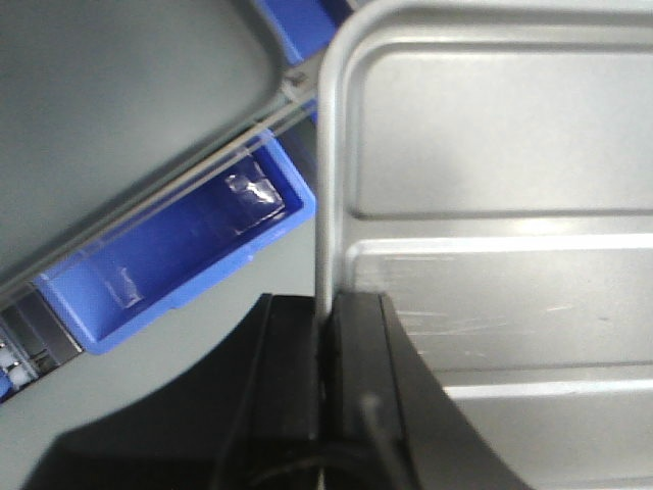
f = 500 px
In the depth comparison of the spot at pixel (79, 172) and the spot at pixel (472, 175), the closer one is the spot at pixel (472, 175).
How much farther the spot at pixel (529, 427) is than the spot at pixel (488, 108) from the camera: 3.7 centimetres.
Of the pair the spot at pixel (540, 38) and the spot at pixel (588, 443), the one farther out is the spot at pixel (588, 443).
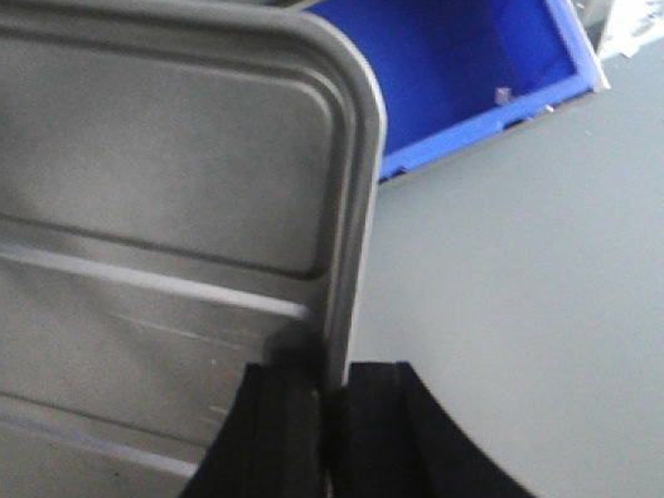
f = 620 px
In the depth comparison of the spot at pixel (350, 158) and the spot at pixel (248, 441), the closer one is the spot at pixel (248, 441).
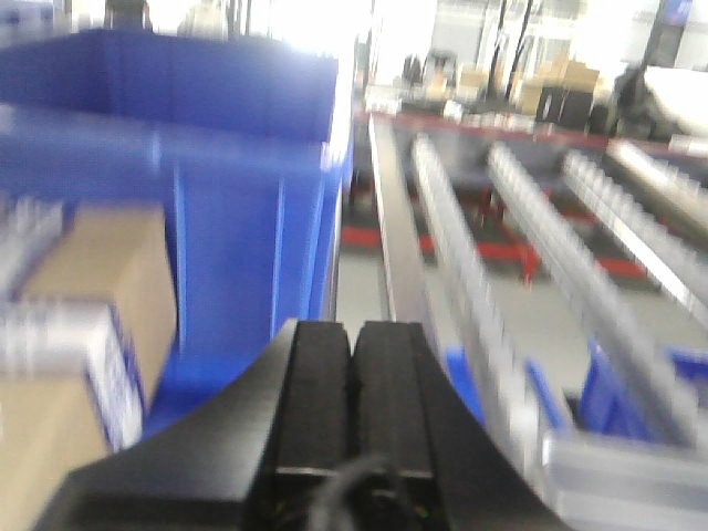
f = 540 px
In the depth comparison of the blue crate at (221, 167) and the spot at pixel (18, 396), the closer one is the spot at pixel (18, 396).
